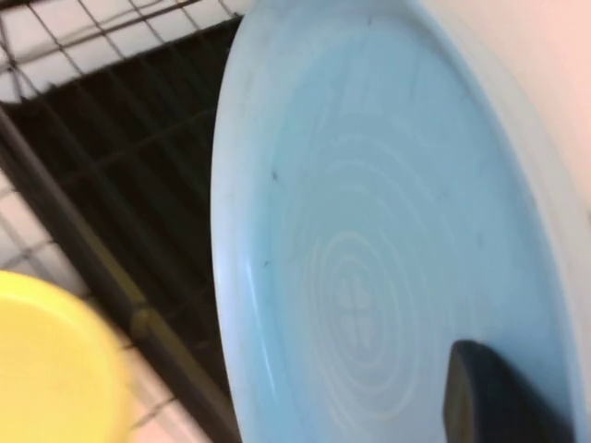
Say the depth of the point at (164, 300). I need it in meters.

It's 0.440 meters away.

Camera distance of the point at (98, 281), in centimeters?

Around 42.1 centimeters.

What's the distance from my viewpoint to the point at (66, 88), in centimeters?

I'd estimate 48.0 centimeters.

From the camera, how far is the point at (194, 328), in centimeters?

About 44.1 centimeters from the camera.

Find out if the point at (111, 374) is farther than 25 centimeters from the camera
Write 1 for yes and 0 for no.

1

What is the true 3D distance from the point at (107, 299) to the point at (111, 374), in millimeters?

The distance is about 55 millimeters.

